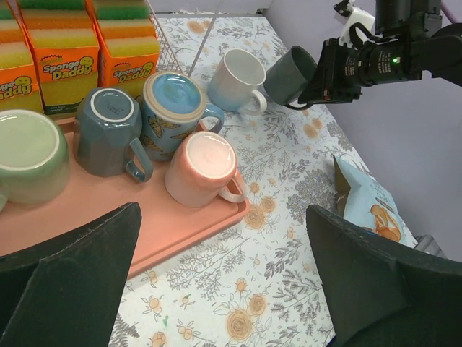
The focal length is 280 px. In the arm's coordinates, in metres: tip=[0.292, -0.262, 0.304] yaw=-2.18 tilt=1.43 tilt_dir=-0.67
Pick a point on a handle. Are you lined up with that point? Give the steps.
Handle: at (141, 176)
Spot straight below the gripper: (130, 288)
Error right in the image ≈ -0.018 m, ignoring height (the point only appears right of the landing spot because of the viewpoint)
Error up in the image ≈ 0.136 m
Image right, in the arm's axes = (cos(yaw), sin(yaw)) = (cos(-2.18), sin(-2.18)) = (-0.572, -0.820)
Image up, in the arm's axes = (-sin(yaw), cos(yaw)) = (0.820, -0.572)
Move = error right × image right + error up × image up = -0.018 × (-0.572, -0.820) + 0.136 × (0.820, -0.572) = (0.122, -0.063) m
Goal = tip + move = (0.292, -0.262) + (0.122, -0.063) = (0.414, -0.325) m
Distance to move = √(0.122² + (-0.063)²) = 0.137 m
Lined up (within 0.02 m)? 0.137 ≥ 0.02, so no
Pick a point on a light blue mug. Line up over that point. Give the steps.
Light blue mug: at (174, 106)
Spot straight below the gripper: (130, 288)
Error right in the image ≈ -0.005 m, ignoring height (the point only appears right of the landing spot because of the viewpoint)
Error up in the image ≈ 0.194 m
Image right, in the arm's axes = (cos(yaw), sin(yaw)) = (cos(-2.18), sin(-2.18)) = (-0.572, -0.820)
Image up, in the arm's axes = (-sin(yaw), cos(yaw)) = (0.820, -0.572)
Move = error right × image right + error up × image up = -0.005 × (-0.572, -0.820) + 0.194 × (0.820, -0.572) = (0.162, -0.107) m
Goal = tip + move = (0.292, -0.262) + (0.162, -0.107) = (0.454, -0.369) m
Distance to move = √(0.162² + (-0.107)²) = 0.194 m
Lined up before moving (within 0.02 m)? 0.194 ≥ 0.02, so no
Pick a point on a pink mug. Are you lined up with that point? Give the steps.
Pink mug: at (203, 168)
Spot straight below the gripper: (130, 288)
Error right in the image ≈ 0.049 m
Error up in the image ≈ 0.134 m
Image right, in the arm's axes = (cos(yaw), sin(yaw)) = (cos(-2.18), sin(-2.18)) = (-0.572, -0.820)
Image up, in the arm's axes = (-sin(yaw), cos(yaw)) = (0.820, -0.572)
Move = error right × image right + error up × image up = 0.049 × (-0.572, -0.820) + 0.134 × (0.820, -0.572) = (0.082, -0.117) m
Goal = tip + move = (0.292, -0.262) + (0.082, -0.117) = (0.374, -0.379) m
Distance to move = √(0.082² + (-0.117)²) = 0.143 m
Lined up (within 0.02 m)? 0.143 ≥ 0.02, so no
